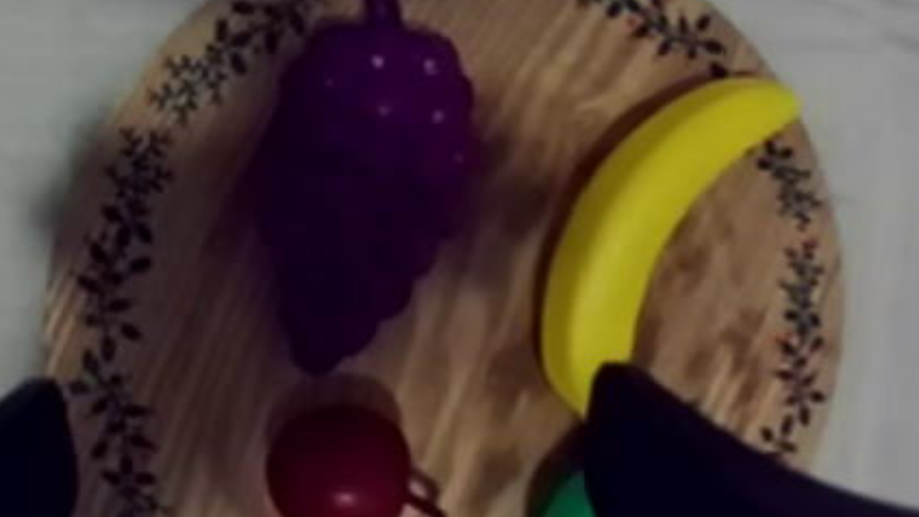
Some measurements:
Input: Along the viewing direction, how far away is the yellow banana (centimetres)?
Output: 28
